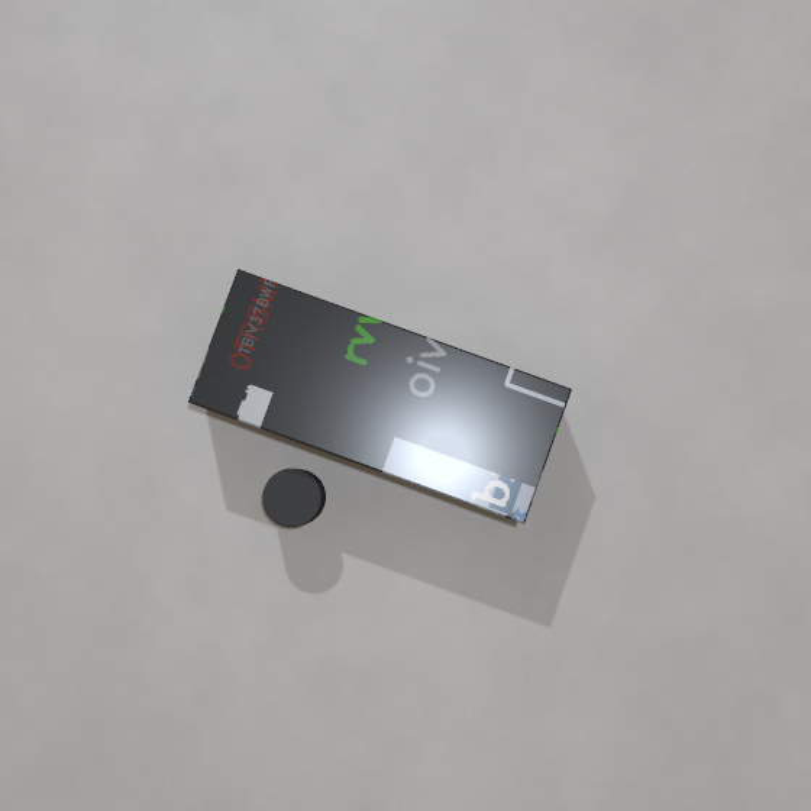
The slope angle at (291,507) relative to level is 0°.
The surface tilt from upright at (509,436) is 90°.
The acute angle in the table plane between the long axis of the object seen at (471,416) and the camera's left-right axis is 20°.
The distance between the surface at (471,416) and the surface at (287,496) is 8.1 centimeters.
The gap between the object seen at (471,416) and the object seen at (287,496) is 1.0 centimeters.
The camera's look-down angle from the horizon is 86°.
